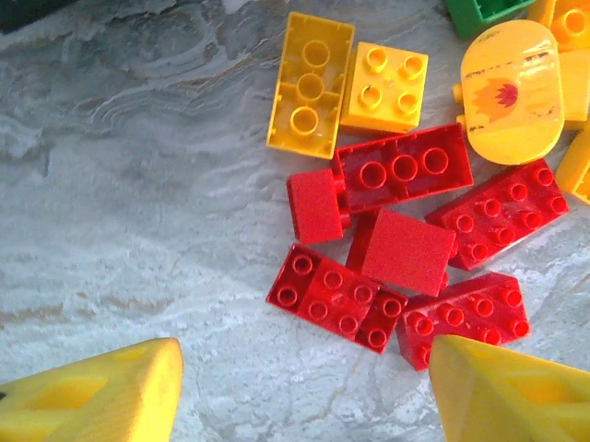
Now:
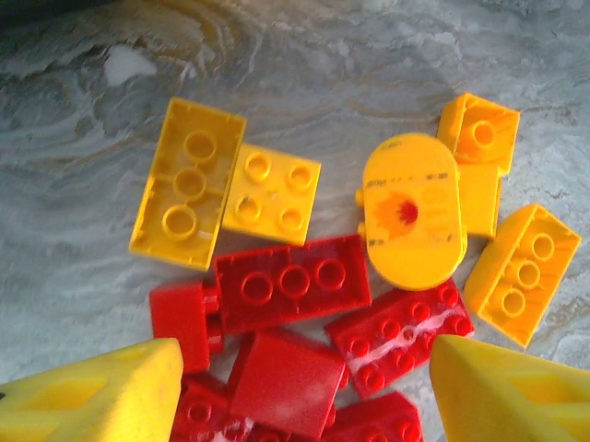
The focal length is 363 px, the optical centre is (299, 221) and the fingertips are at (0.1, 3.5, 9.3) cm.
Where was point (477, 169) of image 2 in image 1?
[570, 57]
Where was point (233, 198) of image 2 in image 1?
[357, 88]
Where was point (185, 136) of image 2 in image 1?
[303, 46]
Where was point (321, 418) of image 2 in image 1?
[437, 279]
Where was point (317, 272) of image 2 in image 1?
[423, 159]
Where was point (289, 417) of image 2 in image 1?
[409, 279]
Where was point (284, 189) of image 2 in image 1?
[399, 78]
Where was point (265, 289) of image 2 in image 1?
[379, 176]
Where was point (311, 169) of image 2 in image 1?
[421, 60]
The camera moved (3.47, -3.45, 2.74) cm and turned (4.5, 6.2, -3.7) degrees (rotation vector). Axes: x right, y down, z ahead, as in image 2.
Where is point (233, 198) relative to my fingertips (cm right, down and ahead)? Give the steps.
Same point in image 1: (357, 88)
Lens distortion: small
With the camera's turn undone = (357, 88) rotated by (-4.5, -6.2, 3.7) degrees = (324, 123)
Parallax in x = 324 - 233 = 91 px
Pixels from centre = 324 - 299 = 25 px
Depth = (focal length * move right - pixels from centre * move ahead) / parallax = (363 * 3.47 - 25 * 2.74) / 91 = (1259.61 - 68.5) / 91 = 1191.11 / 91 = 13.1 cm
Right of the camera = (x - centre x) * depth / focal length = (233 - 299) * 13.1 / 363 = -2.4 cm
Down from the camera = (y - centre y) * depth / focal length = (198 - 221) * 13.1 / 363 = -0.8 cm
Offset = (right, down, depth) - fingertips = (-2.4, -0.8, 13.1) - (0.1, 3.5, 9.3) = (-2.5, -4.3, 3.8) cm
Between the fingers? no
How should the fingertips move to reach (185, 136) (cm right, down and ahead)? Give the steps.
Same point in image 1: (303, 46)
Lens distortion: small
With the camera's turn undone = (303, 46) rotated by (-4.5, -6.2, 3.7) degrees = (274, 79)
Parallax in x = 274 - 185 = 89 px
Pixels from centre = 274 - 299 = -25 px
Depth = (focal length * move right - pixels from centre * move ahead) / parallax = (363 * 3.47 - (-25) * 2.74) / 89 = (1259.61 - (-68.5)) / 89 = 1328.11 / 89 = 14.9 cm
Right of the camera = (x - centre x) * depth / focal length = (185 - 299) * 14.9 / 363 = -4.7 cm
Down from the camera = (y - centre y) * depth / focal length = (136 - 221) * 14.9 / 363 = -3.5 cm
Offset = (right, down, depth) - fingertips = (-4.7, -3.5, 14.9) - (0.1, 3.5, 9.3) = (-4.8, -7.0, 5.6) cm
Between the fingers? no
